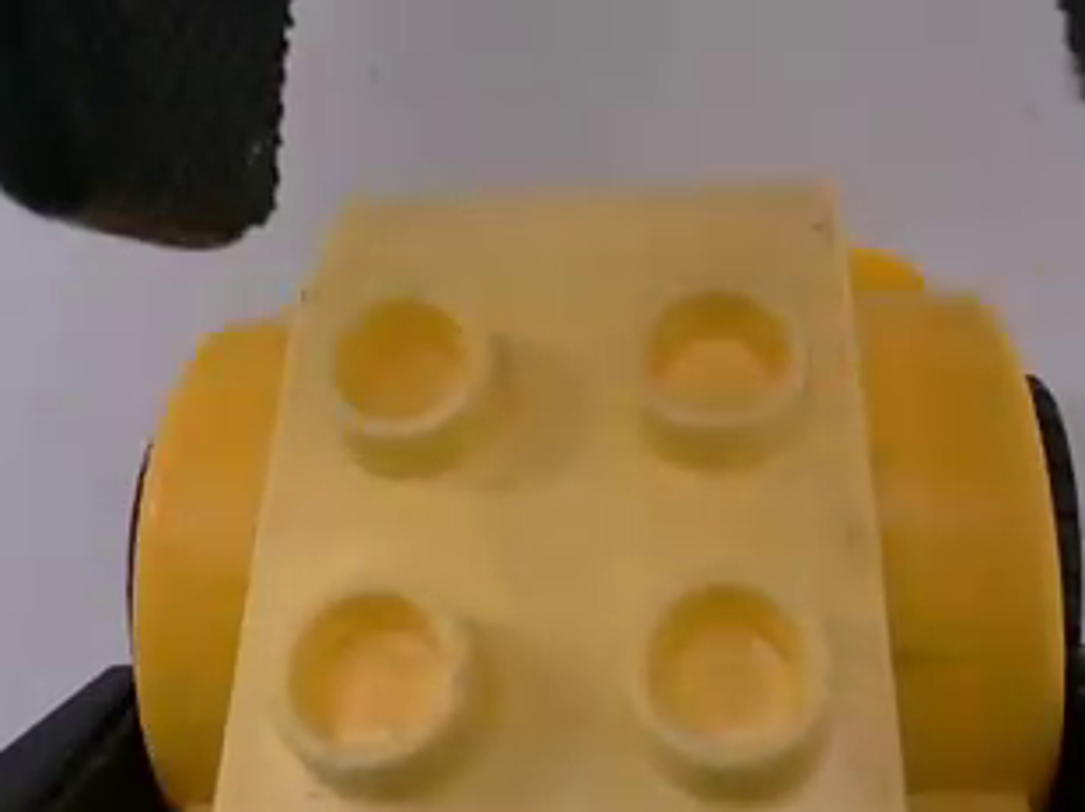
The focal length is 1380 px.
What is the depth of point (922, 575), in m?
0.076
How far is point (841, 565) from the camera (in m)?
0.066
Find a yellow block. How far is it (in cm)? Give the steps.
Location: (568, 638)
Opposite edges: (254, 574), (880, 559)
Span in pixels = sqrt((880 - 254)^2 + (574 - 559)^2) = 626 px
Real span ≈ 3.1 cm
Depth = focal length * real span / span in pixels = 1380 * 3.1 / 626 = 6.8 cm
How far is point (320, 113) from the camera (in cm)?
14.6
